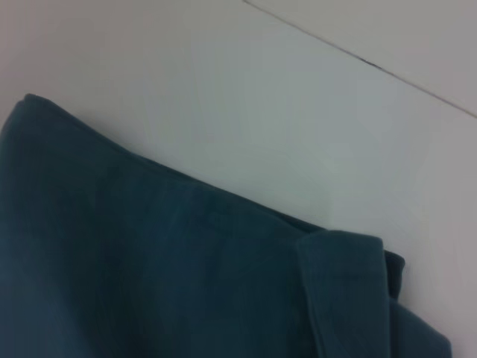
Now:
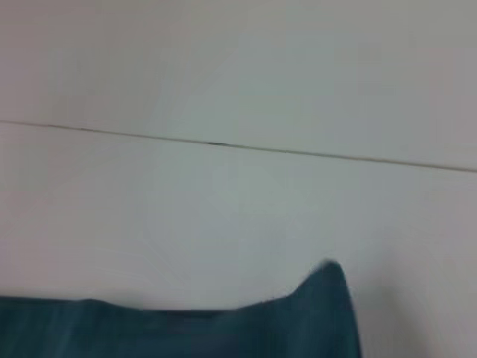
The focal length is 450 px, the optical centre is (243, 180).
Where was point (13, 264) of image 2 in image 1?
[147, 121]
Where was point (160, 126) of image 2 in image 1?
[314, 27]
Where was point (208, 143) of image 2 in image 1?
[360, 64]
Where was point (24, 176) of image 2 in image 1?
[166, 31]
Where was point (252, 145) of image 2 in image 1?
[404, 83]
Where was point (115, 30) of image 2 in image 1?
out of view
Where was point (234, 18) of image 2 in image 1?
out of view
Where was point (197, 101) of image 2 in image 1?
[357, 12]
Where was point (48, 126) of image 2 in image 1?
out of view
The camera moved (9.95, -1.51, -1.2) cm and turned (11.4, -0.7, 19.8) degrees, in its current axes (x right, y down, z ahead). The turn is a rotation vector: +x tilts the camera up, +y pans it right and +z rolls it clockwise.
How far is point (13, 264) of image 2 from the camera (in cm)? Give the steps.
Same point in image 1: (147, 121)
Lens distortion: small
Corrected for the turn = (147, 121) rotated by (-11.4, 0.7, -19.8) degrees = (154, 244)
Disparity in x = 154 - 13 = 141 px
Pixels from centre = 154 - 243 = -89 px
Depth = (focal length * move right - pixels from centre * move ahead) / disparity = (450 * 9.95 - (-89) * (-1.2)) / 141 = (4477.5 - 106.8) / 141 = 4370.7 / 141 = 31.0 cm
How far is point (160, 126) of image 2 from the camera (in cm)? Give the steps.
Same point in image 1: (314, 27)
Lens distortion: small
Corrected for the turn = (314, 27) rotated by (-11.4, 0.7, -19.8) degrees = (277, 105)
Disparity in x = 277 - 160 = 117 px
Pixels from centre = 277 - 243 = 34 px
Depth = (focal length * move right - pixels from centre * move ahead) / disparity = (450 * 9.95 - 34 * (-1.2)) / 117 = (4477.5 - (-40.8)) / 117 = 4518.3 / 117 = 38.6 cm
